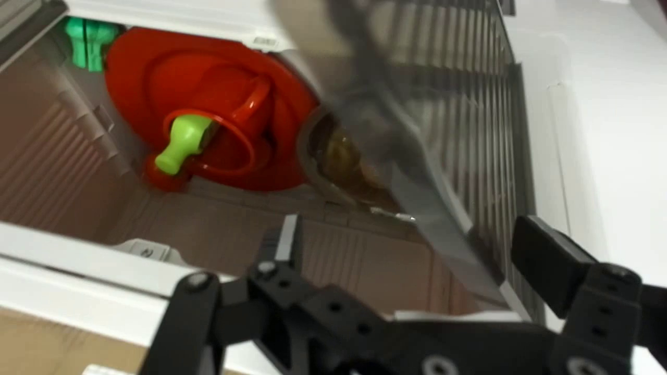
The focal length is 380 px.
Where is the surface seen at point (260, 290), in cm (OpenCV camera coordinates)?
(-2.1, 2.9, 10.8)

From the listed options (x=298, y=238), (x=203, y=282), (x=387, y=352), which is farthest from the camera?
(x=298, y=238)

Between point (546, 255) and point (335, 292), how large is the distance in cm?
8.4

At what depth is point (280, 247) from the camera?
130mm

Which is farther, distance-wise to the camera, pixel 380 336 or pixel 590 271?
pixel 590 271

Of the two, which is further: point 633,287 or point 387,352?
point 633,287

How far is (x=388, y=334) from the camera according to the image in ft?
0.271

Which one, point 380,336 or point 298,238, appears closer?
point 380,336

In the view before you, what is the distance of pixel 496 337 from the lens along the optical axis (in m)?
0.091

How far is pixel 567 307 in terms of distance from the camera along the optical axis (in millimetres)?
124

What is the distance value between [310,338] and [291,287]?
17mm

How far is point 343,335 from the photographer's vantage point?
0.083m

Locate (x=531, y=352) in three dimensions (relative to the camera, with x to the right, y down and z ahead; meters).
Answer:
(0.044, 0.037, 0.086)

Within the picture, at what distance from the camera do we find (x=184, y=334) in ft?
0.288

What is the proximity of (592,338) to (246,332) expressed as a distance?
3.47 inches

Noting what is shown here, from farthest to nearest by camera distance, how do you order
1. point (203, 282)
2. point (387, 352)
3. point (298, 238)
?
1. point (298, 238)
2. point (203, 282)
3. point (387, 352)

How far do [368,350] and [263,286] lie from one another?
4.0 cm

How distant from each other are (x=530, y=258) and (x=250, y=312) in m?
0.105

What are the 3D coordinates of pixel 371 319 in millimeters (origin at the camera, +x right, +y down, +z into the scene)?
(8, 30, 88)

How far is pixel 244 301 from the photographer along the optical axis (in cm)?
11.0

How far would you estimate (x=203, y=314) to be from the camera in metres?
0.094

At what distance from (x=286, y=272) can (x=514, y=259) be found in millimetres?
100

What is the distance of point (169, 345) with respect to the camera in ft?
0.278
